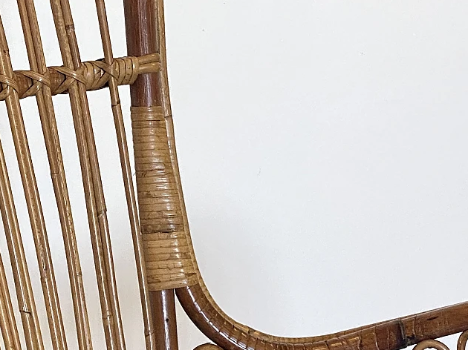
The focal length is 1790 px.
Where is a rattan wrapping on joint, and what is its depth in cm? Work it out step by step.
Position in the image: (160, 203)
Edges: (145, 108), (172, 288)
Apparent size = sqrt((172 - 145)**2 + (288 - 108)**2) = 182 px
True size ~ 14.4 cm
Depth = focal length * true size / apparent size = 1790 * 14.4 / 182 = 141.6 cm
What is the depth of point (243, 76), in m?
1.87
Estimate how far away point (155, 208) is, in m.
1.42
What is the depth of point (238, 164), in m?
1.89
